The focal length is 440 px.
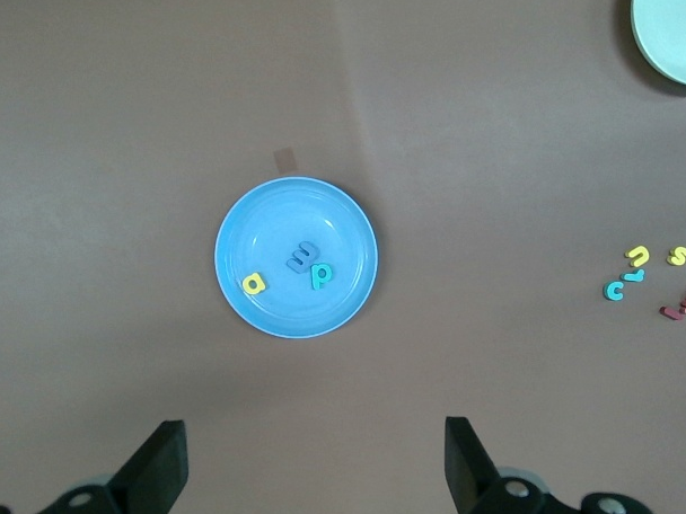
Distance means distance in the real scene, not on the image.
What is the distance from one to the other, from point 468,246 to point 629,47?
0.320 metres

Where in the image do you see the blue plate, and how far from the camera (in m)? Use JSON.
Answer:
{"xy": [297, 206], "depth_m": 0.546}

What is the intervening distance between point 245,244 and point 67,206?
0.746 ft

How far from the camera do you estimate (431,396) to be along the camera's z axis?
0.577 m

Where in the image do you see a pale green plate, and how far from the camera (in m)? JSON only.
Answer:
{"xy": [669, 32], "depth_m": 0.540}

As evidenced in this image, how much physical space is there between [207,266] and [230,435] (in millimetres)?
226

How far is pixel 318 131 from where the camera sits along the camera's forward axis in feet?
1.790

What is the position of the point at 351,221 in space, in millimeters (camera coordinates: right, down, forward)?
(11, -44, 547)

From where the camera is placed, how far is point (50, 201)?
21.35 inches

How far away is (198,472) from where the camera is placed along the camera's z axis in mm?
577

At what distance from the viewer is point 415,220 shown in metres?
0.558

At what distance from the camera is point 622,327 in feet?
1.896

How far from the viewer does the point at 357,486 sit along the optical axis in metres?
0.584

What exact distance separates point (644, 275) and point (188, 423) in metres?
0.634

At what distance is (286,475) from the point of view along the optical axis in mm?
580

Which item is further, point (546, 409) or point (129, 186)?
point (546, 409)

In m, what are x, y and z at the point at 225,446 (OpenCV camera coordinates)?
(-0.156, 0.252, 0.575)
